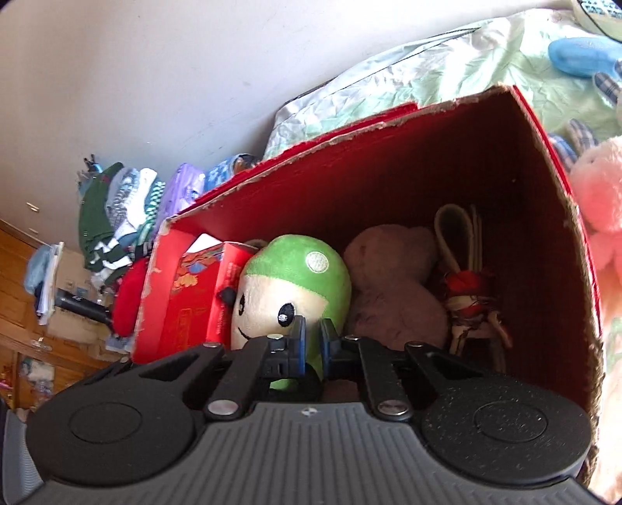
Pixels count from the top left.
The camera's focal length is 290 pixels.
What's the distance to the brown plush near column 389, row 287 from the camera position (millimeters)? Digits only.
189
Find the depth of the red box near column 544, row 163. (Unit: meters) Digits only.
0.080
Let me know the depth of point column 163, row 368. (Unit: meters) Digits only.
0.072
